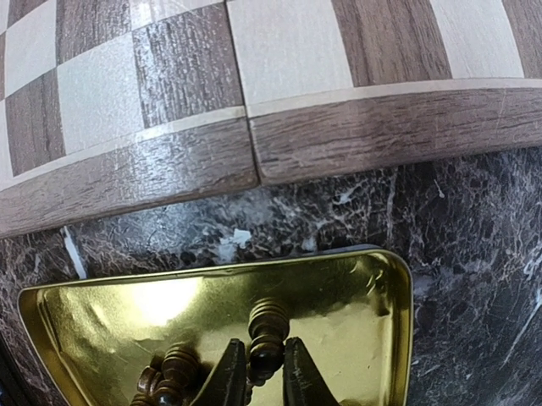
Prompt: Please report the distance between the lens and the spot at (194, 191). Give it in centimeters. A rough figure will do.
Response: ~7 cm.

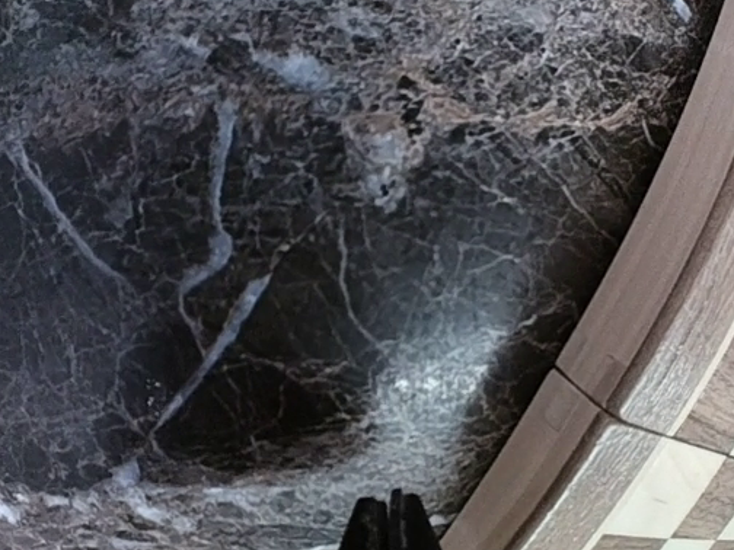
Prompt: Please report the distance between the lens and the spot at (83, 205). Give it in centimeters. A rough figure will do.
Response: ~9 cm.

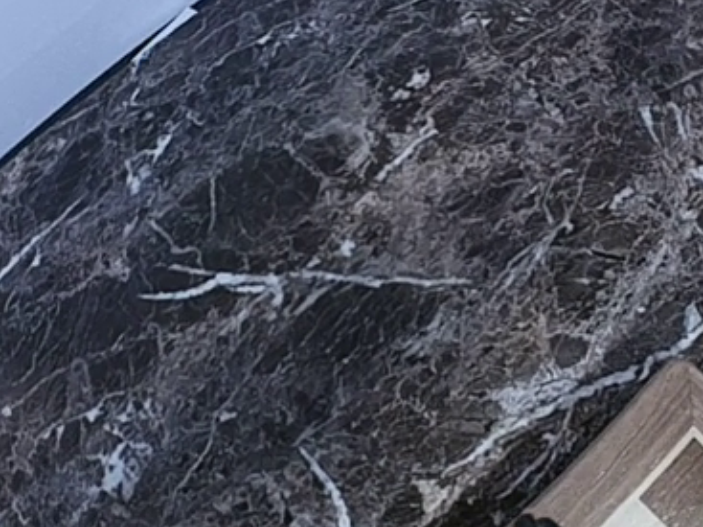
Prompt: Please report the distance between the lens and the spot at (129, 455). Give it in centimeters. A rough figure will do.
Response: ~30 cm.

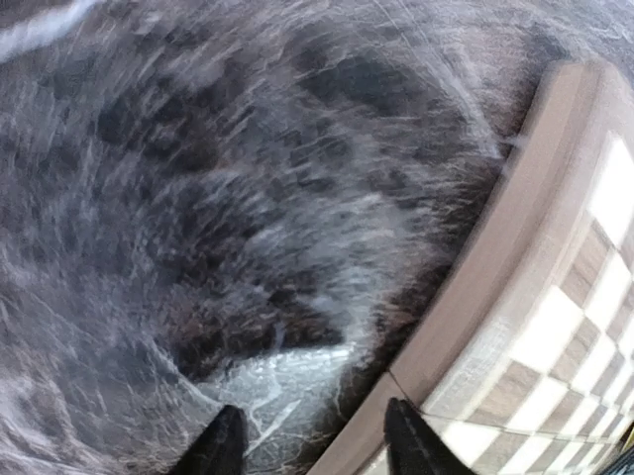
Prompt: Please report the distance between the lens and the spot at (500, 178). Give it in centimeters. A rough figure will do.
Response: ~11 cm.

